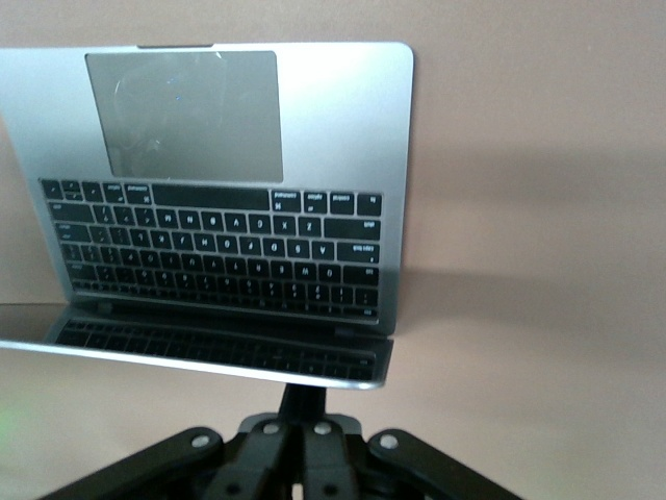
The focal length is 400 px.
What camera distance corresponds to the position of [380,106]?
0.830 feet

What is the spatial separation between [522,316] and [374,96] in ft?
0.637

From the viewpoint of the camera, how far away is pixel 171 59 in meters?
0.264

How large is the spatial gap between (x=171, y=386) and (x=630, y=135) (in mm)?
431

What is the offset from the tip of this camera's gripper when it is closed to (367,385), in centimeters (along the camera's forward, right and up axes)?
(8.6, 3.1, -2.4)

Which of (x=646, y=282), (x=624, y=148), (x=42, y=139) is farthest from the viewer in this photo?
(x=42, y=139)

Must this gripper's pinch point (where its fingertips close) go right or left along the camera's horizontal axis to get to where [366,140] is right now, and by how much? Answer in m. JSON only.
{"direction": "right", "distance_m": 0.031}

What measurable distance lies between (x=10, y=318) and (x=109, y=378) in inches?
4.27

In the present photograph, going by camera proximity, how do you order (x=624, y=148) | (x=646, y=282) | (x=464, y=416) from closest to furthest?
(x=624, y=148) < (x=646, y=282) < (x=464, y=416)

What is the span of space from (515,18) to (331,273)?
200 mm

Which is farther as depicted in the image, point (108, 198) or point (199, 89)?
point (108, 198)

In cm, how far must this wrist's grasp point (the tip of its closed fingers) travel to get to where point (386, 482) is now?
6.4

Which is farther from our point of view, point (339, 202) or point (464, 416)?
point (464, 416)

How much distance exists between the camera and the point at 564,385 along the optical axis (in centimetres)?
32.1

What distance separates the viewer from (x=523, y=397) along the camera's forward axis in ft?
1.091

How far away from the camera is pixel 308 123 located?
0.265 meters

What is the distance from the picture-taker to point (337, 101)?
256 mm

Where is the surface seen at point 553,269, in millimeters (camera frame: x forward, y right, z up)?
(284, 154, -13)

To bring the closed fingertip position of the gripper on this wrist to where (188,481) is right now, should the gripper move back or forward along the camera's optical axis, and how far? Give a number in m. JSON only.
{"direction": "back", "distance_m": 0.061}

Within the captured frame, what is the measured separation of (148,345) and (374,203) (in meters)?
0.196

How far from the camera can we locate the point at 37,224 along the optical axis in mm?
344

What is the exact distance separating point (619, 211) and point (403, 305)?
0.159 m

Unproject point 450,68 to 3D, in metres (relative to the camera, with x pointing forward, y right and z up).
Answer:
(0.244, 0.070, 0.112)

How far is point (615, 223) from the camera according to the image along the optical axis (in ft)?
0.867

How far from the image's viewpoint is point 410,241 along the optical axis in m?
0.294

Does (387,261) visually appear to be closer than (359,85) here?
No

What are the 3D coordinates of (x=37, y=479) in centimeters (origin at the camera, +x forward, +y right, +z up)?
(52.1, -38.7, -29.7)
